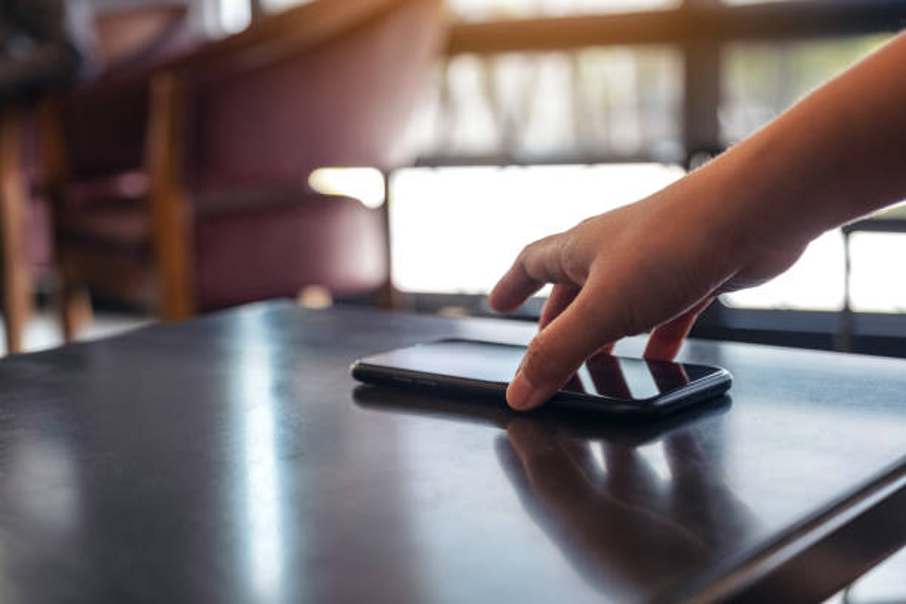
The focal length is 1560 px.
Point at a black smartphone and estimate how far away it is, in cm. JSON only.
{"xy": [579, 393], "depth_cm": 56.3}
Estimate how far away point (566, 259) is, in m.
0.570
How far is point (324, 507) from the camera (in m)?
0.503
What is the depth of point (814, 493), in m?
0.501
